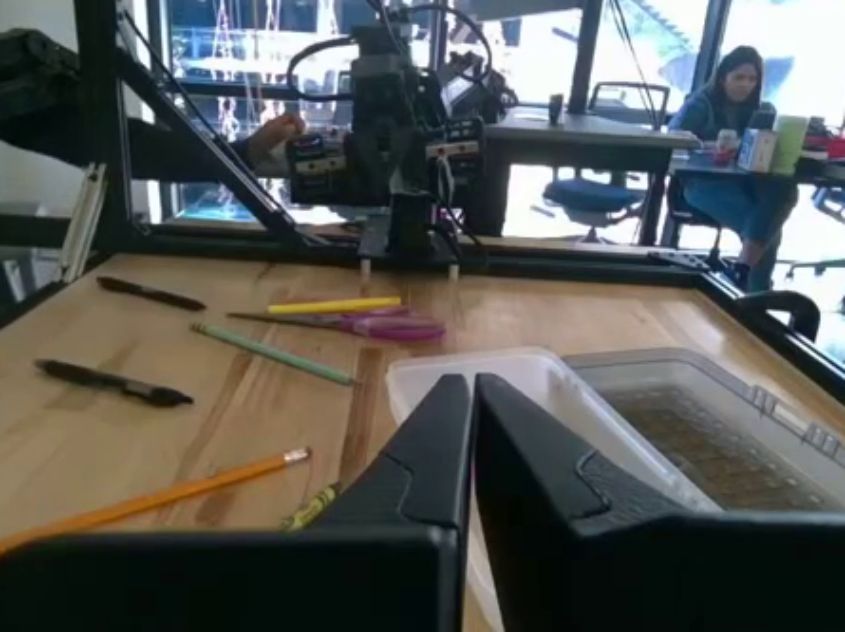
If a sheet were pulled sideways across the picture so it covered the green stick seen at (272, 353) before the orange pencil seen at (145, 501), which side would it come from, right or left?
Right
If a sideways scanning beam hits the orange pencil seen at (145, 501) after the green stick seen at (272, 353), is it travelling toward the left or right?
Left
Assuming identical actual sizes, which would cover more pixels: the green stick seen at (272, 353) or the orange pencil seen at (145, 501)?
The orange pencil
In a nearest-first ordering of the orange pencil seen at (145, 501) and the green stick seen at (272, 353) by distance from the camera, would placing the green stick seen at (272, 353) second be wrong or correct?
Correct
